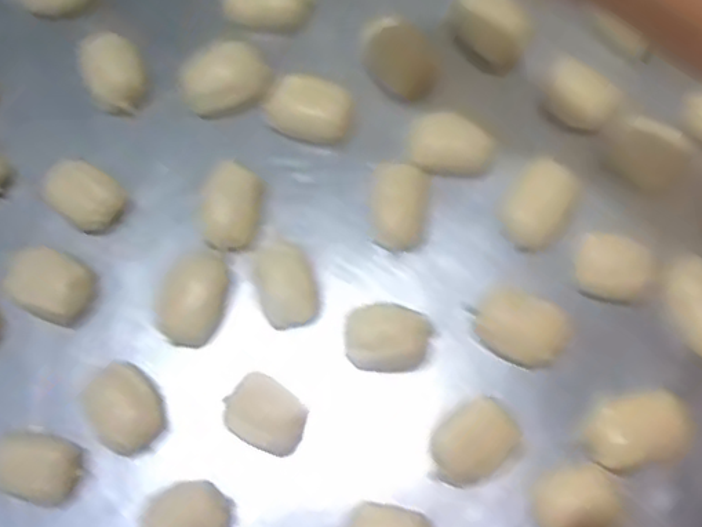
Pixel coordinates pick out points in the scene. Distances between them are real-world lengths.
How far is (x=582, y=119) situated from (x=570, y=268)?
11.1cm

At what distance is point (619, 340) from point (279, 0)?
0.373 meters

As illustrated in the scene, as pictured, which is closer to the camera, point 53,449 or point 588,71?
point 53,449

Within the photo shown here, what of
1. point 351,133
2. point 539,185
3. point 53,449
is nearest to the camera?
point 53,449

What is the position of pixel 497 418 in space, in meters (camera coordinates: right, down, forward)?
(0.096, 0.102, 0.520)

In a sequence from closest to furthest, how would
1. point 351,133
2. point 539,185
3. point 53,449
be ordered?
1. point 53,449
2. point 539,185
3. point 351,133

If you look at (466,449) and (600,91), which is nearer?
(466,449)

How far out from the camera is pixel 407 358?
53.4 cm

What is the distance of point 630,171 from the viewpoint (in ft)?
1.878

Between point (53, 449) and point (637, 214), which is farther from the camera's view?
point (637, 214)

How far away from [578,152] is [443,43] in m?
0.134

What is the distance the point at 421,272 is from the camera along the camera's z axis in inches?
22.33

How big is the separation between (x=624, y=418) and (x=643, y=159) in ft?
0.604

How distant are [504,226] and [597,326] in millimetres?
96

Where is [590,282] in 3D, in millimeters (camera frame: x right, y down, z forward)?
(168, 13, 553)

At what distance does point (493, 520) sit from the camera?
52.6 centimetres

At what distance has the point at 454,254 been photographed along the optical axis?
568 mm

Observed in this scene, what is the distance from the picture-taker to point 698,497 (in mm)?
522

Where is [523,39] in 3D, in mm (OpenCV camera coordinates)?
(131, -171, 602)

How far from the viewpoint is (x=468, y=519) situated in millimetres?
530

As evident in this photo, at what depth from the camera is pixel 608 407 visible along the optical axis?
52.7cm

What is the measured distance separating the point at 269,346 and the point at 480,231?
191mm

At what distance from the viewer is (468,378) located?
0.565m
